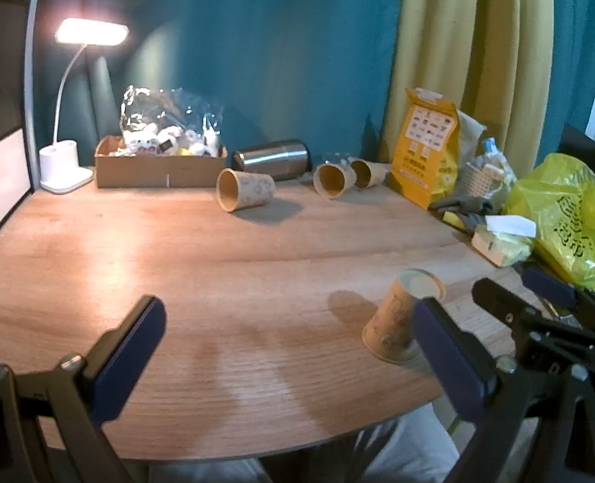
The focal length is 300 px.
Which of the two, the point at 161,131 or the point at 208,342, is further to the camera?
the point at 161,131

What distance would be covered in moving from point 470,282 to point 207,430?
1.394ft

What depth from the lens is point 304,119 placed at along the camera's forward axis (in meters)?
0.668

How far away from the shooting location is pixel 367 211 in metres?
0.587

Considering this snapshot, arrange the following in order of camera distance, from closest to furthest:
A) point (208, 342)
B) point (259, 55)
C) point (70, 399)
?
point (70, 399), point (208, 342), point (259, 55)

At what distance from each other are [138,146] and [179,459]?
47.3 cm

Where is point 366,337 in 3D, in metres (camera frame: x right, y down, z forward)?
(0.073, 0.104, 0.306)

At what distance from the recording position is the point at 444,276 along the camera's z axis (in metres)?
0.433

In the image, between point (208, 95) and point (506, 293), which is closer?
point (506, 293)

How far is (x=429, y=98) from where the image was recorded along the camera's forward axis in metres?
0.547

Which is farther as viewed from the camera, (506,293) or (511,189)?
(511,189)

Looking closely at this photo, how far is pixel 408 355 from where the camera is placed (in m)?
0.285

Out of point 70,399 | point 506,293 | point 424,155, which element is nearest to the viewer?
point 70,399

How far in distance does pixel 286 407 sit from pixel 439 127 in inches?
24.10

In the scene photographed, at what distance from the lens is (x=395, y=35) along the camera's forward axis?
0.604 metres

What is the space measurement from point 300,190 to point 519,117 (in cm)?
74.1

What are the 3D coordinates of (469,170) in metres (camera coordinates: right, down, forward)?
(0.417, -0.164, 0.627)

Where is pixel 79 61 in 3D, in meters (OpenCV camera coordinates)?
(-0.409, -0.328, 0.374)

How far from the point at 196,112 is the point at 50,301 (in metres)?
0.444

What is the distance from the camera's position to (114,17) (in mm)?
371

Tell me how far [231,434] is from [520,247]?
0.567 meters

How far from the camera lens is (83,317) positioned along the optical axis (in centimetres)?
24.6

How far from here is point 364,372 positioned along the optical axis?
0.273 meters
